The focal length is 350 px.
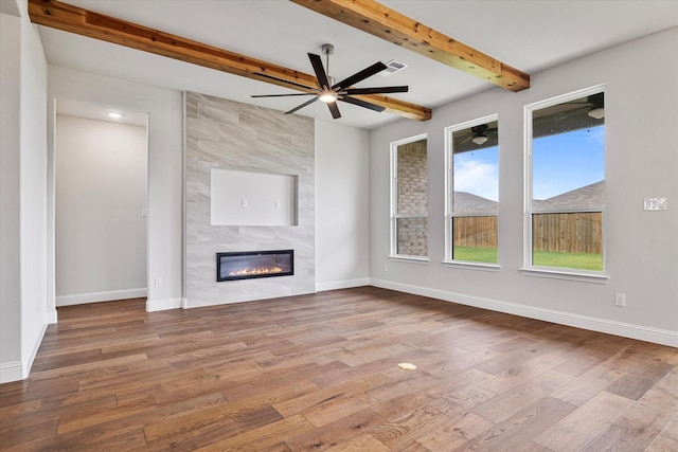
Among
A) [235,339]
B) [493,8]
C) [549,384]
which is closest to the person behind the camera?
[549,384]

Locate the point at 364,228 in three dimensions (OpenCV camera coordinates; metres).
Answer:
(0.50, 0.04, 6.85)

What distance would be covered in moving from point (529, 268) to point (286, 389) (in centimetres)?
337

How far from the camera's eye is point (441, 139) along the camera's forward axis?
5480 millimetres

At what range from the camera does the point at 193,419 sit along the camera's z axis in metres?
2.05

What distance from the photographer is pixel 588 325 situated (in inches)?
149

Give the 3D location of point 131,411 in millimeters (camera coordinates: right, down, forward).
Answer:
(-1255, 1123, 2145)

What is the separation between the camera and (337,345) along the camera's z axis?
3.32 meters

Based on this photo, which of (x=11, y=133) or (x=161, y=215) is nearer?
(x=11, y=133)

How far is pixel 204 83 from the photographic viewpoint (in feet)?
15.1

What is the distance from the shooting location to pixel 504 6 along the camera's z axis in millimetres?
2963

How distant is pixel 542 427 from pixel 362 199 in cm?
517

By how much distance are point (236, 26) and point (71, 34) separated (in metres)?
1.63

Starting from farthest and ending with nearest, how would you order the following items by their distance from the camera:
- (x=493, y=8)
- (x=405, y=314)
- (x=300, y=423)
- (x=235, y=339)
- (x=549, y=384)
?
(x=405, y=314) > (x=235, y=339) > (x=493, y=8) > (x=549, y=384) > (x=300, y=423)

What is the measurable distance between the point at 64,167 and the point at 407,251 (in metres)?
5.45

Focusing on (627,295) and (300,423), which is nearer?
(300,423)

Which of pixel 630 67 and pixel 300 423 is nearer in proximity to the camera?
pixel 300 423

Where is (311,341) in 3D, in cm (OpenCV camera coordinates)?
(-26, 112, 345)

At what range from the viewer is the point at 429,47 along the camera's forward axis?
333cm

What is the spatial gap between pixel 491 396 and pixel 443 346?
97cm

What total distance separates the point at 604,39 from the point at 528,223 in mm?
2042

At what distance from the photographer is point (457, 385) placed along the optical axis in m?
2.47

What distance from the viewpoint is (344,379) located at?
8.48 ft
